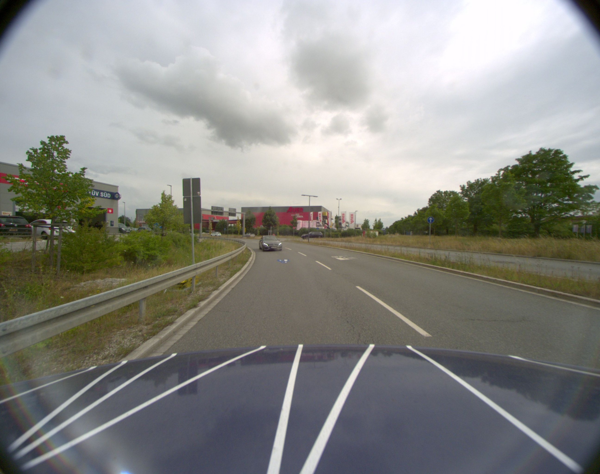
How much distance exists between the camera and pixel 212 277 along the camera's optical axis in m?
8.63

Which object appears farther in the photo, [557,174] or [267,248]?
[557,174]

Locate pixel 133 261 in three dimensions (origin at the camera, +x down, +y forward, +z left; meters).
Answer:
(1.47, 14.00, 11.12)

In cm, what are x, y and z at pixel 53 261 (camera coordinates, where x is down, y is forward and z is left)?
(85, 813, 956)

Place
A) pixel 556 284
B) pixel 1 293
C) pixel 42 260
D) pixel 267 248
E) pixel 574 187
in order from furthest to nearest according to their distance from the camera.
pixel 574 187, pixel 267 248, pixel 42 260, pixel 1 293, pixel 556 284

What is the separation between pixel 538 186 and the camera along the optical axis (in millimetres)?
26022

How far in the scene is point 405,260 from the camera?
36.6ft

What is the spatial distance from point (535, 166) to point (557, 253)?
23.8m

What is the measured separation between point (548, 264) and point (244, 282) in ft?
44.4

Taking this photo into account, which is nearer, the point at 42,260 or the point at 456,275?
the point at 456,275

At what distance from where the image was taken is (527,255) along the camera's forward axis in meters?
11.4

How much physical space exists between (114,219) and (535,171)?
55.4 meters

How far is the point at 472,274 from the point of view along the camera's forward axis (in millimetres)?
7255

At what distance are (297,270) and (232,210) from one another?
4786 cm

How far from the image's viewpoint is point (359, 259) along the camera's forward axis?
1263cm

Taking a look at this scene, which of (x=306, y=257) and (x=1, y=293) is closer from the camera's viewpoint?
(x=1, y=293)

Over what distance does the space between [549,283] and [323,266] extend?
297 inches

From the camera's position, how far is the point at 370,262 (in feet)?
37.1

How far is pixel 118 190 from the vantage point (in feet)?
102

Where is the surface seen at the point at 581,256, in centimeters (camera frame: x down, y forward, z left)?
(76, 960, -1278)

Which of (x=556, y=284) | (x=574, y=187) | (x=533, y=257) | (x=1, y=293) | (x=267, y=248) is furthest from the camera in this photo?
(x=574, y=187)

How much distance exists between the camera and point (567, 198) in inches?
935

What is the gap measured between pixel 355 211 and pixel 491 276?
173 ft
